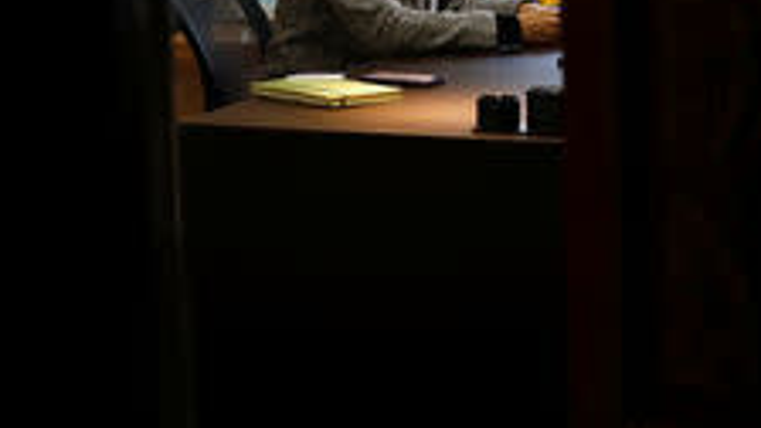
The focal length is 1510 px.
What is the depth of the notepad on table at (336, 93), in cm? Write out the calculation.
Edges: (250, 90), (403, 90)
Physical span ≈ 28.6 cm
Span in pixels = 403 - 250 = 153 px
Distance = focal length * physical span / span in pixels = 1510 * 28.6 / 153 = 282.3 cm
